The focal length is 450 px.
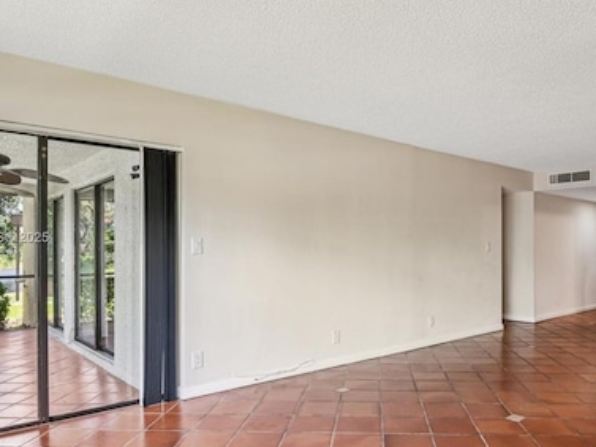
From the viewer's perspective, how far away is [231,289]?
3.84 meters

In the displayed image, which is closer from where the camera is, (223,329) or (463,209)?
(223,329)

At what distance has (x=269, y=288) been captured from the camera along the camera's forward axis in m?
4.04

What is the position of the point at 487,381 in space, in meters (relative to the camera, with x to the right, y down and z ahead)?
(1.69, 1.41, 3.78)

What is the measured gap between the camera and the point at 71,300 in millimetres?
4446

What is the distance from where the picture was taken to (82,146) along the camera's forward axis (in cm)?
355

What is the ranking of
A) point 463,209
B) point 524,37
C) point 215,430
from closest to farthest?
point 524,37
point 215,430
point 463,209

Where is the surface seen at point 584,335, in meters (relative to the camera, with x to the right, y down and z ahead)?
(3.84, 1.51, 5.58)

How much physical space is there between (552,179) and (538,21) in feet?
16.1

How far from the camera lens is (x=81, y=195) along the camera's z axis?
4128mm

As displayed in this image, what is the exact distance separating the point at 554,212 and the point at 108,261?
6555mm

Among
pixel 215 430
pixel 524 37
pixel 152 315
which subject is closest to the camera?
pixel 524 37

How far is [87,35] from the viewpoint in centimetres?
276

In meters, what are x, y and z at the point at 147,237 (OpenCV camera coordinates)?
(-1.11, 0.11, 3.57)

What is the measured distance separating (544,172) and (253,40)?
5.55 m

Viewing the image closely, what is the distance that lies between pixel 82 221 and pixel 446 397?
3423 mm

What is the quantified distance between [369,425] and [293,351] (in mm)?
1334

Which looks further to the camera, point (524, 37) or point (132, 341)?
point (132, 341)

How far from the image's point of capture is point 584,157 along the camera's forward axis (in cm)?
555

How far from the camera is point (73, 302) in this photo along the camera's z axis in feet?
14.8

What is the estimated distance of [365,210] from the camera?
4721mm

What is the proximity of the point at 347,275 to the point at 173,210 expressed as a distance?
1816mm

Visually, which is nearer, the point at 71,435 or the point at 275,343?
the point at 71,435
